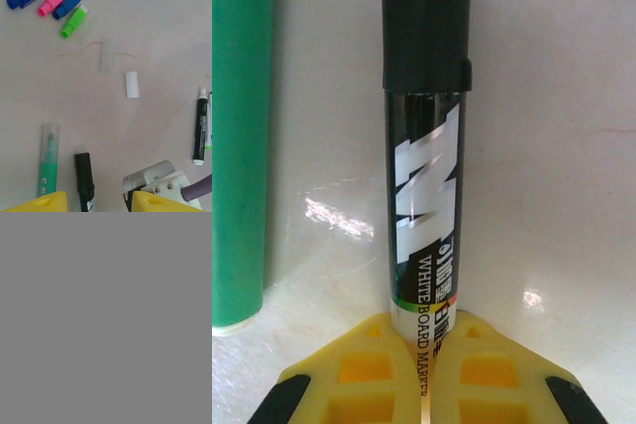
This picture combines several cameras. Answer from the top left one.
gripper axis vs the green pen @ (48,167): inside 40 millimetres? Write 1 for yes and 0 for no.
0
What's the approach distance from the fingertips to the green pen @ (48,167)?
8.1 centimetres
